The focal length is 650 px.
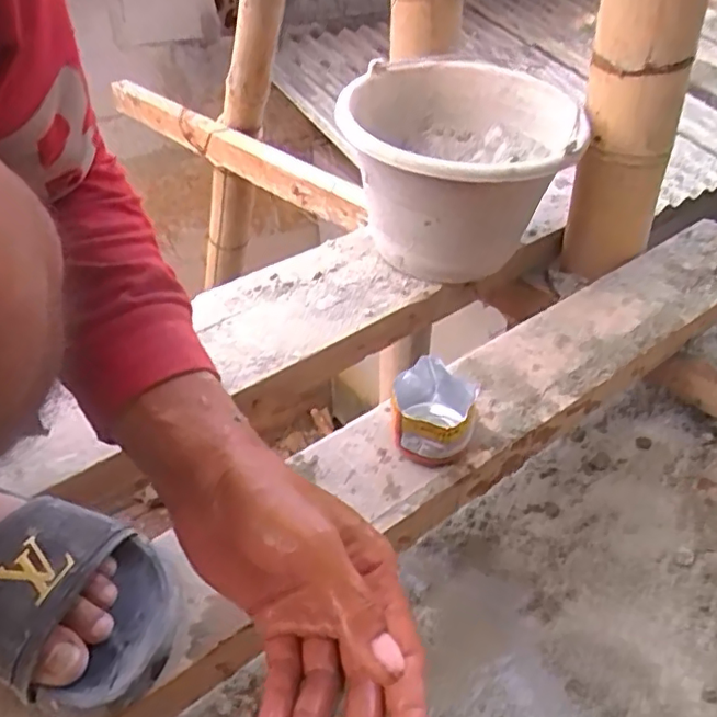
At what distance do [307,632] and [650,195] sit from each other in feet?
1.874

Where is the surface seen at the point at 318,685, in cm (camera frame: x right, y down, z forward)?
(-1.9, 15.3, 30.3)

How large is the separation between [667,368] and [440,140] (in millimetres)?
352

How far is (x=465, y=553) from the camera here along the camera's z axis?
62.9 centimetres

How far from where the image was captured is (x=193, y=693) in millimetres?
418

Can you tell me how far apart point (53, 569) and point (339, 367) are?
0.359m

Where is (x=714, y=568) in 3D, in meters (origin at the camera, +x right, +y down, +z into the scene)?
(0.315, 0.186, 0.575)

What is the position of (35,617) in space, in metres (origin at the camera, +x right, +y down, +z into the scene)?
(-0.187, 0.151, 0.377)

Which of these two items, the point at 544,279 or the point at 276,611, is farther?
the point at 544,279

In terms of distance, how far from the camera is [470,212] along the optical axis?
0.579 m

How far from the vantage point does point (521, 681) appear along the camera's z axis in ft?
1.671

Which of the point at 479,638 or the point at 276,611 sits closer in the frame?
the point at 276,611

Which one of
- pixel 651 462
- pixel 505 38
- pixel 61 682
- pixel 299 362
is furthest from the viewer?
pixel 505 38

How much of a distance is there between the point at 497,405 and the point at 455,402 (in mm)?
48

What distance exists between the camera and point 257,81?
1067mm

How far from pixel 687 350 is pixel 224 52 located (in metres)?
1.800

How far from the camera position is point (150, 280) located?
0.351 m

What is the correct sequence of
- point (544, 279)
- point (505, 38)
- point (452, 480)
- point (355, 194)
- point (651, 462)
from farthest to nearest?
point (505, 38) > point (355, 194) > point (544, 279) > point (651, 462) > point (452, 480)

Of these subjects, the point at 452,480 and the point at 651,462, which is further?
the point at 651,462

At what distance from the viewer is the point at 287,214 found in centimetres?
240.4

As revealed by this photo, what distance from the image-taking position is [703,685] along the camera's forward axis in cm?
49.8

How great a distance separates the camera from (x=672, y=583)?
0.572 meters

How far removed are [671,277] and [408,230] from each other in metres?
0.277
